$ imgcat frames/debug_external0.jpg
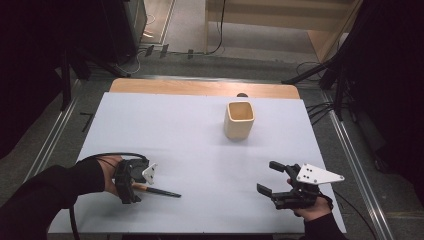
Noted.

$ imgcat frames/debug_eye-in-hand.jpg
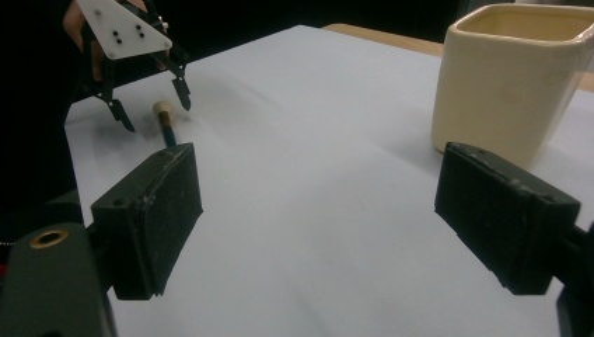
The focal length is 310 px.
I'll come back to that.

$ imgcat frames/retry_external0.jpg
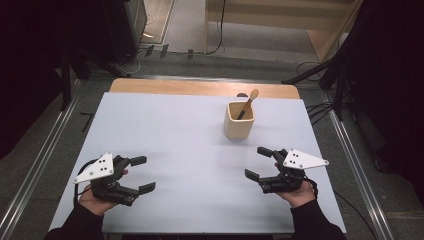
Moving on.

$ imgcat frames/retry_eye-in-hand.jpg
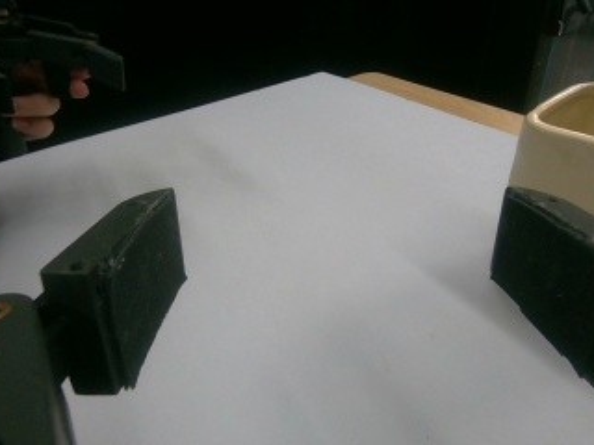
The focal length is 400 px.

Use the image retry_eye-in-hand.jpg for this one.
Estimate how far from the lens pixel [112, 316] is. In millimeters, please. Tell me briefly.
Somewhere near 69 mm.
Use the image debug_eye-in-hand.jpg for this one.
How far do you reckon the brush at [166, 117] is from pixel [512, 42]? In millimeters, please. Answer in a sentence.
It's about 367 mm.
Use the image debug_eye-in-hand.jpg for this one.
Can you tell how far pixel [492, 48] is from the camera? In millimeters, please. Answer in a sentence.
It's 201 mm away.
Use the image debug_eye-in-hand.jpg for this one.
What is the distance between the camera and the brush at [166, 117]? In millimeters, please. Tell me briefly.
Close to 394 mm.
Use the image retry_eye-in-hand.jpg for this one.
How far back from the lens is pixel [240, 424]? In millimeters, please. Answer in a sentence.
I'd say 203 mm.
